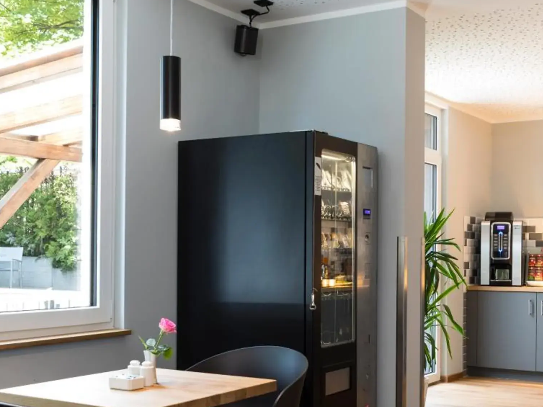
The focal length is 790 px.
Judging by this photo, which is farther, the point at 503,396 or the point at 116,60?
the point at 503,396

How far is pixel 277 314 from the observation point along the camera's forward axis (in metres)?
4.39

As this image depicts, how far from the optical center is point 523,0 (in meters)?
4.80

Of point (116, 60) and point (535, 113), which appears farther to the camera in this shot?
point (535, 113)

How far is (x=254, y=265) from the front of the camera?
4.49 metres

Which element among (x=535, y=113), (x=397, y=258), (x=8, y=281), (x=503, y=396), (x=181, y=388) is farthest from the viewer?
(x=535, y=113)

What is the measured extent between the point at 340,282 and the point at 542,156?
5034 mm

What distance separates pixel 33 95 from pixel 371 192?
1.97 metres

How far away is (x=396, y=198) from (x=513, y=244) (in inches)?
157

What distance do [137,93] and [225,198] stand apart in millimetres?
764

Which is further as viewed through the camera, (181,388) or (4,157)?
(4,157)

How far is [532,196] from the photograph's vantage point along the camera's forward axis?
8734 millimetres

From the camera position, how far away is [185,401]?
2737mm

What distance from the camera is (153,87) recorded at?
15.3ft

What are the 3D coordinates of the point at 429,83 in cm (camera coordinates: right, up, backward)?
(145, 110, -721)

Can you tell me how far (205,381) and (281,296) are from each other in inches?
49.1

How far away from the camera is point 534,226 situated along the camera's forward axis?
8.69m

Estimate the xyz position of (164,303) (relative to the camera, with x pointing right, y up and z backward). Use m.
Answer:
(-0.62, -0.59, -4.72)

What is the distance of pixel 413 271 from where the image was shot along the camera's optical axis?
4979mm

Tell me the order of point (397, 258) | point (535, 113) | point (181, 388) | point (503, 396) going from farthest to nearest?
point (535, 113) → point (503, 396) → point (397, 258) → point (181, 388)

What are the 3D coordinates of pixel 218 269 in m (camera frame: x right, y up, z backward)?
(-0.30, -0.39, -4.64)

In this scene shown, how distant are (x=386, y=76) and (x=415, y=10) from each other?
490mm

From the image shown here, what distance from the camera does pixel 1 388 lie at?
12.6ft
